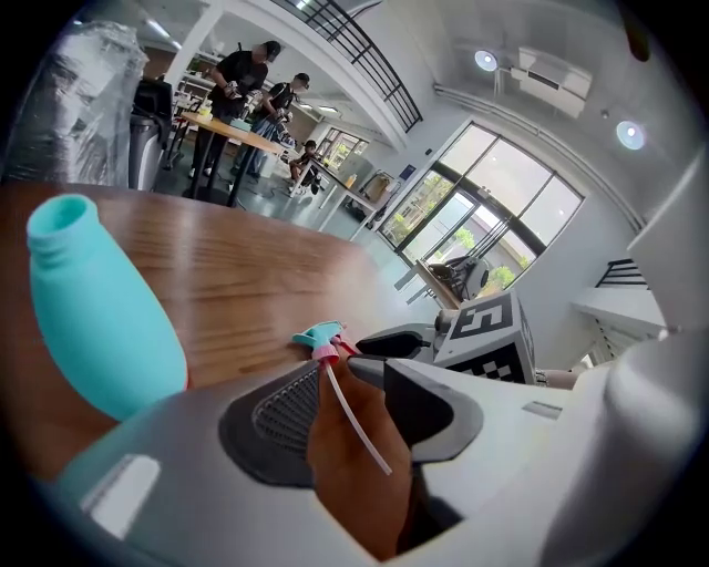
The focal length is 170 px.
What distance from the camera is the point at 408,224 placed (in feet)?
13.78

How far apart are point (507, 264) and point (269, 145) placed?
4.43 meters

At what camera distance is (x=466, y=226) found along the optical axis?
11.011 feet

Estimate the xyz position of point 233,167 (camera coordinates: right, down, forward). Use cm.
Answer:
(-189.9, -174.4, 202.0)

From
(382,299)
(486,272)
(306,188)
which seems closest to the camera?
(382,299)

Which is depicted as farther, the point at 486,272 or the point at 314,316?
the point at 486,272

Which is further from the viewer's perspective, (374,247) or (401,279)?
(374,247)

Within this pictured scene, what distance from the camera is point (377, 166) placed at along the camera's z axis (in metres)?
4.38

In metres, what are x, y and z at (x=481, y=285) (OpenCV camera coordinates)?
(1.133, 0.063, 1.280)

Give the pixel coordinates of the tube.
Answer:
(353,421)

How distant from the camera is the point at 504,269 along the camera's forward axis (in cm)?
287.5

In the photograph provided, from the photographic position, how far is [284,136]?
12.814 feet

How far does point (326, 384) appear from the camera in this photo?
18.1 cm

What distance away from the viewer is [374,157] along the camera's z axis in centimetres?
442.4

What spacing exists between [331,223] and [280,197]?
1.02 metres

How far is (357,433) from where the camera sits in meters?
0.15

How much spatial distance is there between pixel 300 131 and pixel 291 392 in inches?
296.79

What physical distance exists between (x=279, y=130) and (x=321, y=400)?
18.905ft
